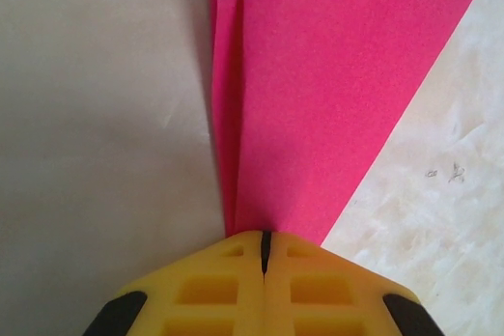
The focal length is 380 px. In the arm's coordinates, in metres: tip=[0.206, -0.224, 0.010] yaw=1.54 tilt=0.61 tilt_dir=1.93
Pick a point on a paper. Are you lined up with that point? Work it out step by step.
Paper: pixel (326, 71)
Where the gripper would land, going straight down: (260, 249)
Offset right in the picture ≈ 0.015 m
Offset up in the picture ≈ 0.044 m
Picture right, in the arm's axes = (cos(yaw), sin(yaw)) = (cos(1.54), sin(1.54)) = (0.031, 1.000)
Picture up, in the arm's axes = (-sin(yaw), cos(yaw)) = (-1.000, 0.031)
Move = offset right * picture right + offset up * picture up = 0.015 * (0.031, 1.000) + 0.044 * (-1.000, 0.031) = (-0.044, 0.016) m
New position = tip + move = (0.206, -0.224) + (-0.044, 0.016) = (0.162, -0.208) m
Distance to move = sqrt((-0.044)^2 + 0.016^2) = 0.047 m
Lined up (within 0.02 m)? 0.047 >= 0.02, so no
